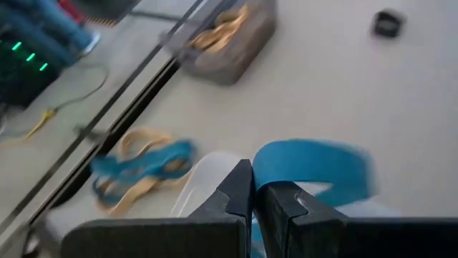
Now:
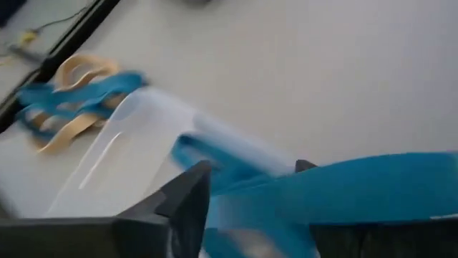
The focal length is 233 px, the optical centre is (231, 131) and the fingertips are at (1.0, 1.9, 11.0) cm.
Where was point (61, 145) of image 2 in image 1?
[124, 208]
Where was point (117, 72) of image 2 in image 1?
[174, 140]
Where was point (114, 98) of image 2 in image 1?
[172, 162]
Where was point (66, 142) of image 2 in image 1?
[129, 204]
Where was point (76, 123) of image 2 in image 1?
[140, 186]
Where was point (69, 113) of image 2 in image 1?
[131, 178]
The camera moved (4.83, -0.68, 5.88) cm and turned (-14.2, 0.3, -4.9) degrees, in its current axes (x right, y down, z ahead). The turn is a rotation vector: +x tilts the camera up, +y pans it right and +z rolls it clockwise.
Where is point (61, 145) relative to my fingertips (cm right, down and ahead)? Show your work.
Same point in image 1: (124, 208)
Lens distortion: small
With the camera's turn undone = (124, 208) rotated by (14.2, -0.3, 4.9) degrees = (124, 139)
Disparity in x = 124 - 61 = 63 px
Pixels from centre = 124 - 231 = -107 px
Depth = (focal length * move right - pixels from centre * move ahead) / disparity = (233 * 4.83 - (-107) * 5.88) / 63 = (1125.39 - (-629.16)) / 63 = 1754.55 / 63 = 27.8 cm
Right of the camera ~ -20.5 cm
Down from the camera ~ 1.8 cm
Offset = (right, down, depth) - fingertips = (-20.5, 1.8, 27.8) - (1.0, 1.9, 11.0) = (-21.5, -0.1, 16.8) cm
Between the fingers? no
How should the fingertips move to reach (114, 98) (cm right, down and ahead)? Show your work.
Same point in image 1: (172, 162)
Lens distortion: small
With the camera's turn undone = (172, 162) rotated by (14.2, -0.3, 4.9) degrees = (171, 99)
Disparity in x = 171 - 114 = 57 px
Pixels from centre = 171 - 231 = -60 px
Depth = (focal length * move right - pixels from centre * move ahead) / disparity = (233 * 4.83 - (-60) * 5.88) / 57 = (1125.39 - (-352.8)) / 57 = 1478.19 / 57 = 25.9 cm
Right of the camera = (x - centre x) * depth / focal length = (114 - 231) * 25.9 / 233 = -13.0 cm
Down from the camera = (y - centre y) * depth / focal length = (98 - 131) * 25.9 / 233 = -3.7 cm
Offset = (right, down, depth) - fingertips = (-13.0, -3.7, 25.9) - (1.0, 1.9, 11.0) = (-14.0, -5.6, 14.9) cm
Between the fingers? no
